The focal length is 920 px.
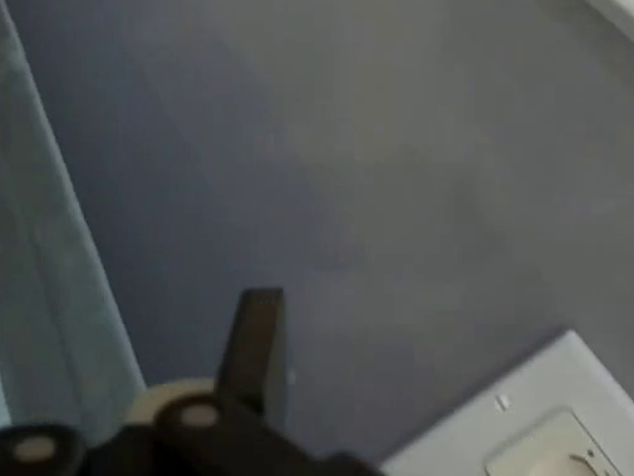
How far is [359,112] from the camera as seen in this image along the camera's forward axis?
0.38 meters

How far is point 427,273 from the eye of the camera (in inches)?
13.24

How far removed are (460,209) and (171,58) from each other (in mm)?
170

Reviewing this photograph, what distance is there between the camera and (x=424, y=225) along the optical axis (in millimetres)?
346

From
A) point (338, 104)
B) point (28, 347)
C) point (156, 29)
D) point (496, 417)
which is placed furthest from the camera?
point (156, 29)

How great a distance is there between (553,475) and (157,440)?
0.20m

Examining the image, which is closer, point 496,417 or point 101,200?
point 496,417

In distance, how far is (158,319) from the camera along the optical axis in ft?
1.22

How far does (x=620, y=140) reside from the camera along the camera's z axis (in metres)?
0.33

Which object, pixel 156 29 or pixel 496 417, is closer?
pixel 496 417

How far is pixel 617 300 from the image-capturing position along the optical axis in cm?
30.5

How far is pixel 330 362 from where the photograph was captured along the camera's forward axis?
1.099 ft

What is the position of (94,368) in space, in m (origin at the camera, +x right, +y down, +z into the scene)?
(-0.076, 0.045, 0.321)

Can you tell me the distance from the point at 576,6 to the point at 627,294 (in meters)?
0.13

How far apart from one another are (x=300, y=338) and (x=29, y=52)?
0.760ft

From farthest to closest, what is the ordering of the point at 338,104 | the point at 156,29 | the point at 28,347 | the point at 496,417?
the point at 156,29
the point at 338,104
the point at 28,347
the point at 496,417

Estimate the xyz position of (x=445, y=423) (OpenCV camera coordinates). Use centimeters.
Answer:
(4.2, 6.1, 30.2)

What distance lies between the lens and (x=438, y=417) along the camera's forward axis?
1.016 feet

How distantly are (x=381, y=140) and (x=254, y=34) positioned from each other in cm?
9.4

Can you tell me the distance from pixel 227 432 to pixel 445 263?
231 mm

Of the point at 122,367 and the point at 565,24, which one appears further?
the point at 565,24

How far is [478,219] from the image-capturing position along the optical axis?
1.109ft

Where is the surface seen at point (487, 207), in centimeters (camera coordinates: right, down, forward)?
(6.4, -1.1, 33.9)
